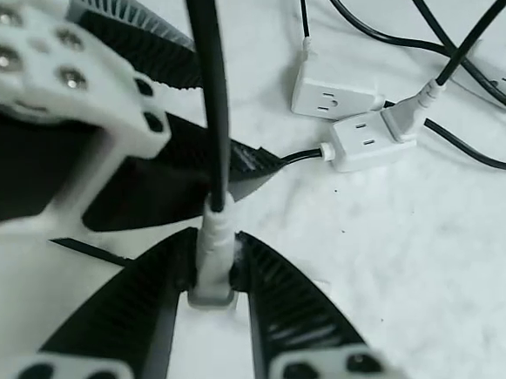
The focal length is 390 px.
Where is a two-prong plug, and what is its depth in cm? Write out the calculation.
Position in the image: (210, 282)
Endpoints: (197, 247), (237, 252)
Apparent size = √((237 − 197)² + (252 − 247)²) = 40 px
Real size ≈ 1.3 cm
Distance from the camera = focal length × real size / apparent size = 390 × 1.3 / 40 = 12.7 cm
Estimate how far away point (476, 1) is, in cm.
33.1
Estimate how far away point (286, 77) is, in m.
0.285
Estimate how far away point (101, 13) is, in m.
0.111
